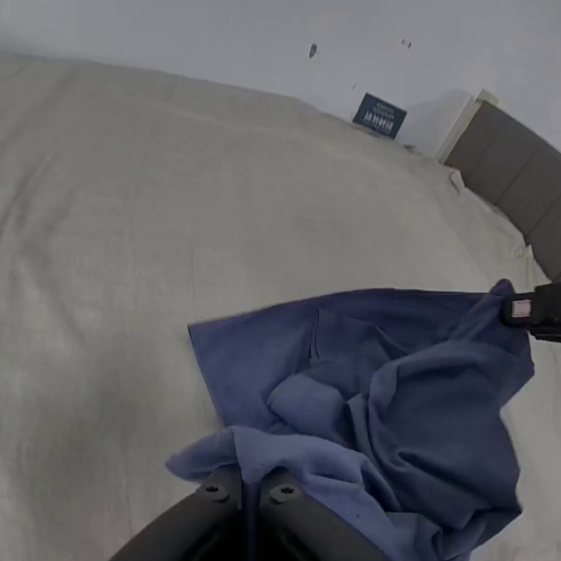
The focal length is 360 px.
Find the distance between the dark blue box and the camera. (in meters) 1.063 meters or so.
